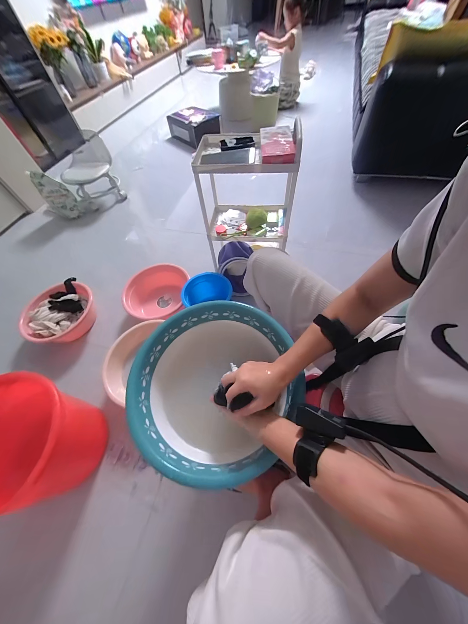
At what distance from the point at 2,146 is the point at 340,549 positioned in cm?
234.0

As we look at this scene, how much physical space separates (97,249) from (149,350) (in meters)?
1.583

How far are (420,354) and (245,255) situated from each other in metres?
0.807

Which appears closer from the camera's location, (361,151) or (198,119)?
(361,151)

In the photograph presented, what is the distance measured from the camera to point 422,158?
135.7 cm

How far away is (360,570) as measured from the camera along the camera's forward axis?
27.6 cm

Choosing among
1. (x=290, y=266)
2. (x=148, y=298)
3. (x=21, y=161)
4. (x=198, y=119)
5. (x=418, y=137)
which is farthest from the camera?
(x=198, y=119)

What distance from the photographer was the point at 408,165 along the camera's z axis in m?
1.392

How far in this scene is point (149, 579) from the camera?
574mm

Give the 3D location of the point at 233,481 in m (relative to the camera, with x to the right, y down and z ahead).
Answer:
(0.000, 0.283, 0.357)

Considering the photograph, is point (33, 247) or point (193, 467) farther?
point (33, 247)

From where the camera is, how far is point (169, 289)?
1058mm

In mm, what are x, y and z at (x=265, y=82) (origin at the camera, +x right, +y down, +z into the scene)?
(293, -2120, 1972)

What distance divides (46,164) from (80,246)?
3.343 ft

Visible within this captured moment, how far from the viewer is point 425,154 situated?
1.339m

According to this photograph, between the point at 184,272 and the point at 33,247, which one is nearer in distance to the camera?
the point at 184,272

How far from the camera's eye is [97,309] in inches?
40.26

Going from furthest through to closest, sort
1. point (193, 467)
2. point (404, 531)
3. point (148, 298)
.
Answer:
point (148, 298) → point (193, 467) → point (404, 531)

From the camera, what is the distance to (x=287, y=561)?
0.284m

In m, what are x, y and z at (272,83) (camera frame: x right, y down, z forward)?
(0.359, -2.142, 2.001)

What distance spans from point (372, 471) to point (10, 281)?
2.029m

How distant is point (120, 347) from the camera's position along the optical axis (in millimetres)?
774

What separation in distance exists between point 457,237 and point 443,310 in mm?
71
